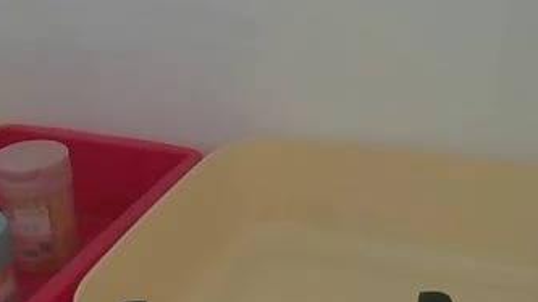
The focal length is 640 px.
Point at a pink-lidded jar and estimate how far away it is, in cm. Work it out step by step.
Location: (31, 170)
Edges: (26, 141), (48, 270)
Apparent size = √((48 − 26)² + (270 − 141)²) = 131 px
Actual size ≈ 8.8 cm
Distance = focal length × actual size ÷ apparent size = 640 × 8.8 ÷ 131 = 43.0 cm
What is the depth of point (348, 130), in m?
0.452
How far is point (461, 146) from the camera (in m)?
0.432
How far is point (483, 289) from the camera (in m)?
0.418
